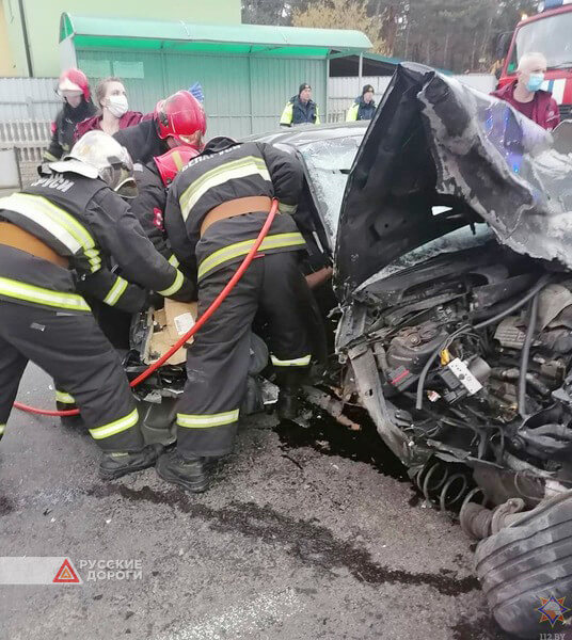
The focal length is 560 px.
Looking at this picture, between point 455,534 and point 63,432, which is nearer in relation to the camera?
point 455,534

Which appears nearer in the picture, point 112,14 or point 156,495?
point 156,495

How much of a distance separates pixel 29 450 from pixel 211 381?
1182mm

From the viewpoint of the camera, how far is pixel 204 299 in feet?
8.71

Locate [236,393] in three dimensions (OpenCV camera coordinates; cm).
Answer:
(-24, 35, 269)

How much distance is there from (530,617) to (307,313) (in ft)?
5.48

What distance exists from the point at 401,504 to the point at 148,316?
162 cm

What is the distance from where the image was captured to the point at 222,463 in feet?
9.46

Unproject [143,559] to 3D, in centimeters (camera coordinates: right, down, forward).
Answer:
(-57, 95, 224)

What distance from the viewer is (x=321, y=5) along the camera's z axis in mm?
28594

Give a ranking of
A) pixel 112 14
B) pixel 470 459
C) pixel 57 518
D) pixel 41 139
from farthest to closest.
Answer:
pixel 112 14 > pixel 41 139 > pixel 57 518 > pixel 470 459

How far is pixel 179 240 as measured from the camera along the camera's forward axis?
2939 millimetres

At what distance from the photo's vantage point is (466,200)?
192 cm

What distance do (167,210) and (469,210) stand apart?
1516mm

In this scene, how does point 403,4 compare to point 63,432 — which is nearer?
point 63,432

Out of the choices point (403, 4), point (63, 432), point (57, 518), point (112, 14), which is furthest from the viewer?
point (403, 4)

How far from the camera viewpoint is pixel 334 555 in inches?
86.9

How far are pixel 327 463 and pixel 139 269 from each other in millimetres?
1328

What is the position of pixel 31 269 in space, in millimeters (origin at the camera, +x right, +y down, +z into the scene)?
(-1105, -220, 2439)

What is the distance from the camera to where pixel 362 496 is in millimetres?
2557

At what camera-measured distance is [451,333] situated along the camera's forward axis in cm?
215

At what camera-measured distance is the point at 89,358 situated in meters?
2.64

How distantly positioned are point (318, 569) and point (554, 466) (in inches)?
36.9
